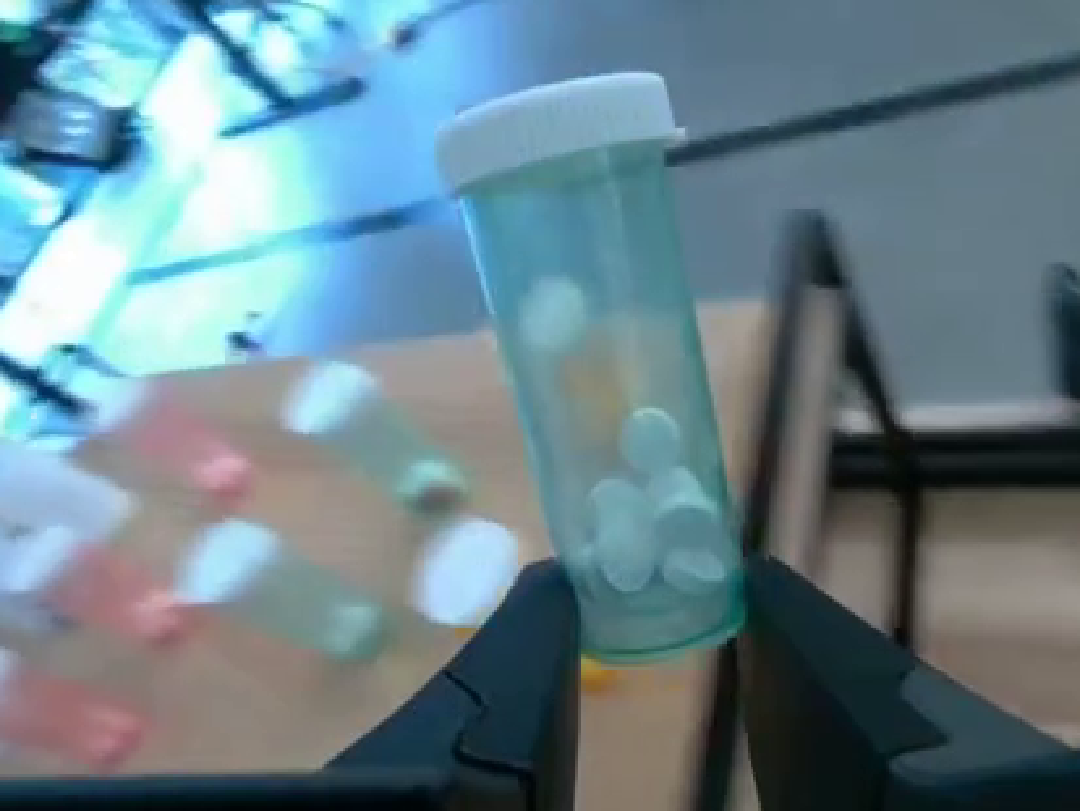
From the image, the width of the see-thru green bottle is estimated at 2.3 cm.
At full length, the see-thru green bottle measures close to 6.3 cm.
